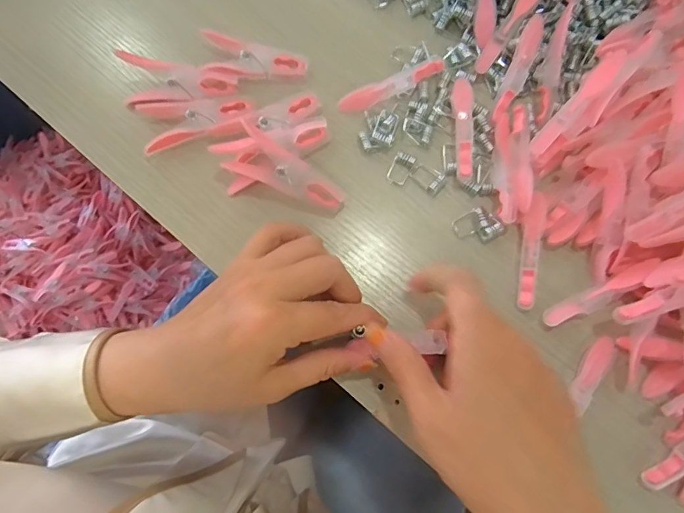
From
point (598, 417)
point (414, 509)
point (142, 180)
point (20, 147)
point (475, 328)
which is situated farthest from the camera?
point (20, 147)

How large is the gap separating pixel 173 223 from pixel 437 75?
212mm

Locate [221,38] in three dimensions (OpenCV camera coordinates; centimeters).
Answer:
(-8.6, -15.5, 32.2)

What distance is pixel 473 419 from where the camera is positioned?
0.208 meters

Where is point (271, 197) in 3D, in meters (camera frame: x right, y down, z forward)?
(-0.048, -0.040, 0.306)

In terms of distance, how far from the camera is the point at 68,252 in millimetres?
736

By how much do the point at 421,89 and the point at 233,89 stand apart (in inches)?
5.26

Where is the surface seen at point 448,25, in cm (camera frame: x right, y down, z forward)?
(8.1, -17.4, 34.1)

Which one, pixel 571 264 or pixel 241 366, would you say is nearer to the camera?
pixel 241 366

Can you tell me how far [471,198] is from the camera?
0.310 m

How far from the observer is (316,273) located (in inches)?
9.97

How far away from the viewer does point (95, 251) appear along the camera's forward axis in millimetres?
740

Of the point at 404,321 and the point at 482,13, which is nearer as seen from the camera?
the point at 404,321

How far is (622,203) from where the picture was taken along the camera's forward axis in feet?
0.924

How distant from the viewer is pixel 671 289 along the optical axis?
261mm

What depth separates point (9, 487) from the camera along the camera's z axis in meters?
0.219

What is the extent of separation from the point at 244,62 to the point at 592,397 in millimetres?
319

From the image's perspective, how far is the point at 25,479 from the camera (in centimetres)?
22.7

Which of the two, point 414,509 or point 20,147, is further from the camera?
point 20,147

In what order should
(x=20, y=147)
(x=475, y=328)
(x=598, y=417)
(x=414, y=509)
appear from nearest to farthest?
1. (x=475, y=328)
2. (x=598, y=417)
3. (x=414, y=509)
4. (x=20, y=147)

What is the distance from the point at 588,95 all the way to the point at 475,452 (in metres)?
0.227

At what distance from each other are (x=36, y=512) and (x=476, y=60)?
1.217ft

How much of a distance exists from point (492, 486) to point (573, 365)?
4.82 inches
